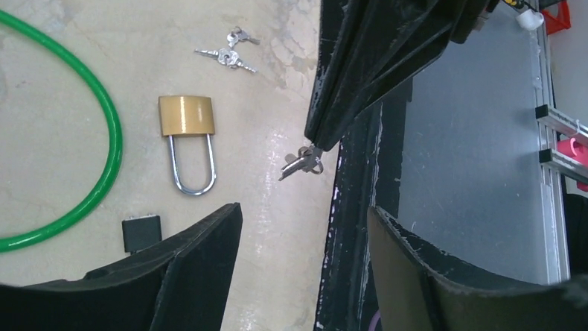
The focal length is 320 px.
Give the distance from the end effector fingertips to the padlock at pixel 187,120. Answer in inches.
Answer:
10.3 inches
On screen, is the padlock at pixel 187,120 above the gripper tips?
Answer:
yes
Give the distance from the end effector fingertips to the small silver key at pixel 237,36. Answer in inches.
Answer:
13.9 inches
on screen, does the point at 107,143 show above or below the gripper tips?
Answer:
above
